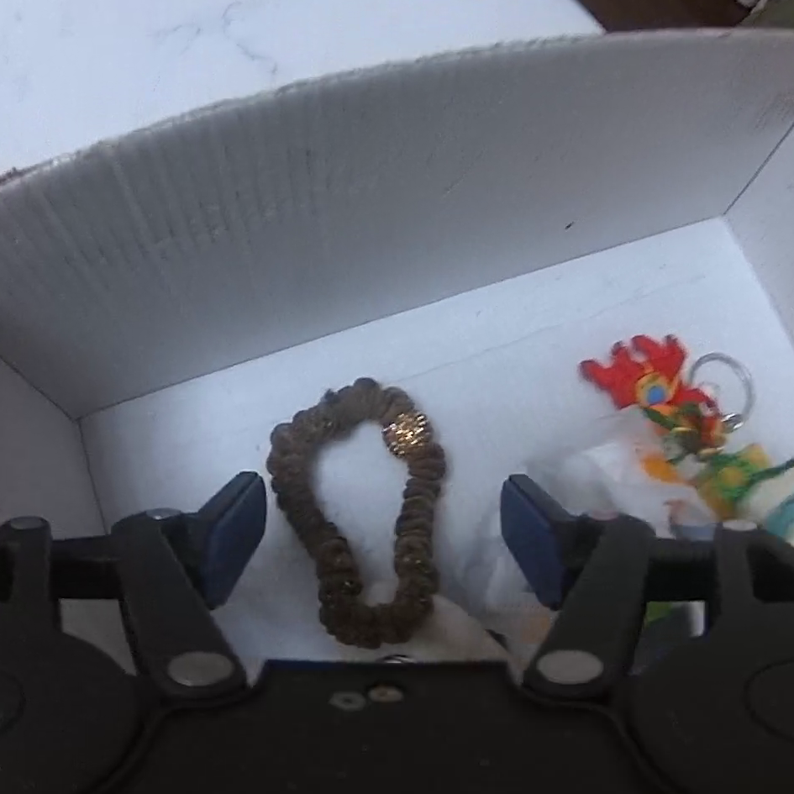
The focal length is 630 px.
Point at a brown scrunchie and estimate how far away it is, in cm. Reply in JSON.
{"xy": [356, 623], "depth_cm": 14.8}
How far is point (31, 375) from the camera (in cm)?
15.5
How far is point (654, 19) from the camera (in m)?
1.45
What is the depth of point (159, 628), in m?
0.06
